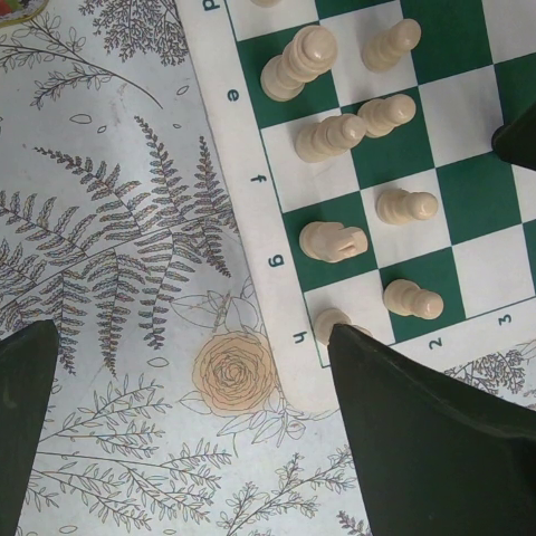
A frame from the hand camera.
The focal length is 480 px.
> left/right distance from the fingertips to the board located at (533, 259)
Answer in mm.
It's 160 millimeters right.
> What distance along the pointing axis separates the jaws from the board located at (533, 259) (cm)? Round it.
About 7 centimeters.
